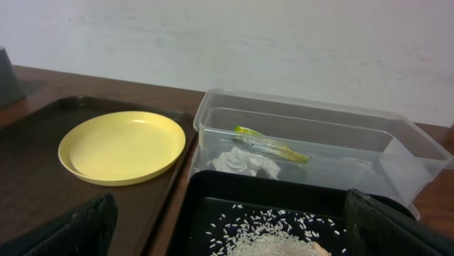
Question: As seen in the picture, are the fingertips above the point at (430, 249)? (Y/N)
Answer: Y.

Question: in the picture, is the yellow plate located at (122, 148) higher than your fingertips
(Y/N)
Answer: Y.

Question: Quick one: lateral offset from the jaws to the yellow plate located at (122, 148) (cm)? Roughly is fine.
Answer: 17 cm left, approximately.

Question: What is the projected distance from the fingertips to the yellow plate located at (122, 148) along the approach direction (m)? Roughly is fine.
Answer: 0.25 m along the approach axis.

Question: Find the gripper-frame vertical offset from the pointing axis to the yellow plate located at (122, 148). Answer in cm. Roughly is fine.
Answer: Move 12 cm down.

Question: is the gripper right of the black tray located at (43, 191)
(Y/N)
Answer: Y

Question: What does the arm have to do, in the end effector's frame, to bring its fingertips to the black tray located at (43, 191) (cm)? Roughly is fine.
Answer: It's 23 cm left, 12 cm down and 16 cm forward.

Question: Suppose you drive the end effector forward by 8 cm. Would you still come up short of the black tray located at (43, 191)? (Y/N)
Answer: Y

